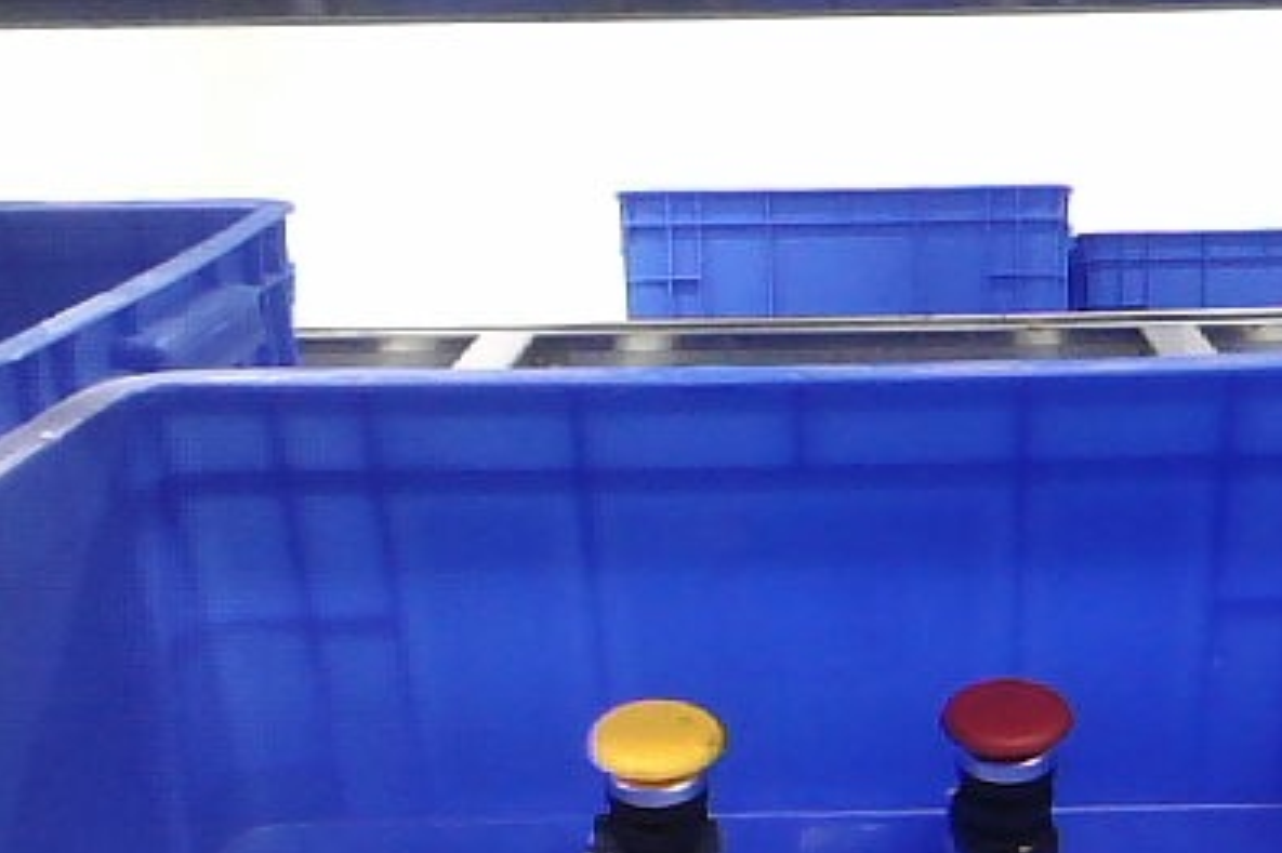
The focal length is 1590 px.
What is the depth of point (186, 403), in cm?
49.6
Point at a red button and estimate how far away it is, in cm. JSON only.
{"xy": [1010, 718], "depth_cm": 46.6}
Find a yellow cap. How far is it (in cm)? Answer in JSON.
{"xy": [657, 737], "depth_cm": 45.6}
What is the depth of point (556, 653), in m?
0.530
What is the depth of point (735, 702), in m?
0.538
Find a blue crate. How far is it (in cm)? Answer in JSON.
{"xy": [705, 251], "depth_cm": 152.6}
